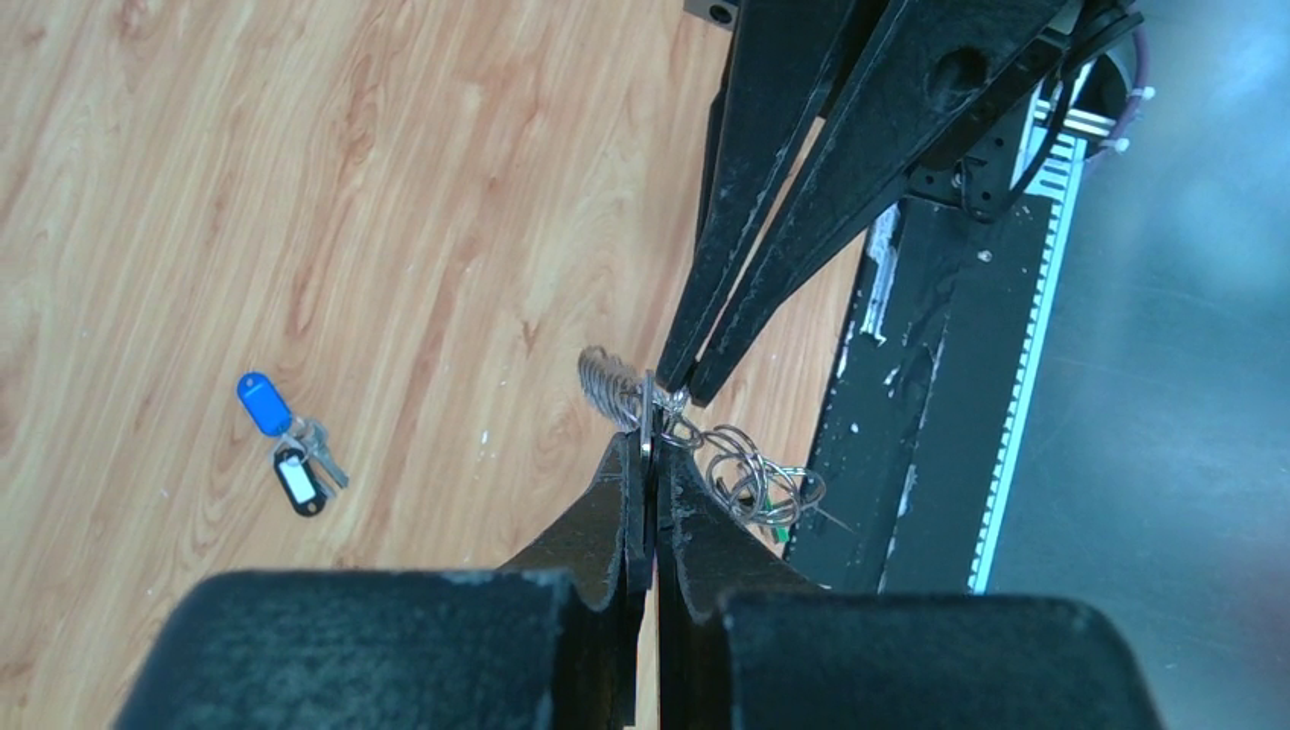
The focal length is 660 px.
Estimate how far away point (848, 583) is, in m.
0.428
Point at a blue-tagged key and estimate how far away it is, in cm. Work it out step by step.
Position in the image: (257, 394)
Opposite edges: (244, 376), (284, 432)
Size in pixels = √((284 - 244)² + (432 - 376)²) = 69 px
Actual size ≈ 4.8 cm
Depth = focal length · actual size / size in pixels = 660 · 4.8 / 69 = 45.9 cm
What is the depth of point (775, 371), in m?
0.446
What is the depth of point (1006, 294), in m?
0.446
